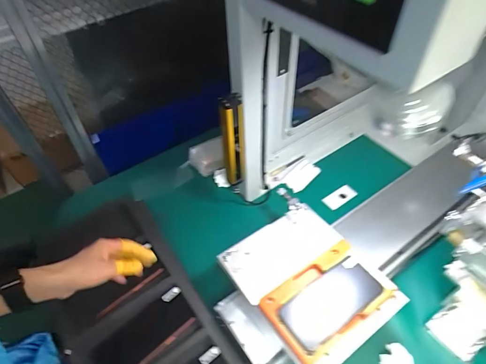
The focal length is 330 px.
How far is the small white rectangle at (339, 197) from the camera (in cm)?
80.0
